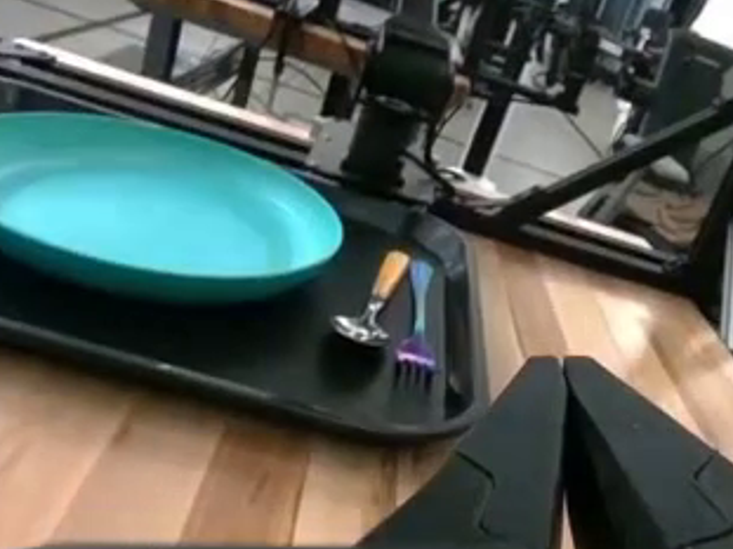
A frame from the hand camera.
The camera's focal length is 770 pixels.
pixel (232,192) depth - 63 centimetres
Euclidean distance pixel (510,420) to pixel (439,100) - 67 centimetres
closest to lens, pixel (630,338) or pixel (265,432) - Pixel (265,432)
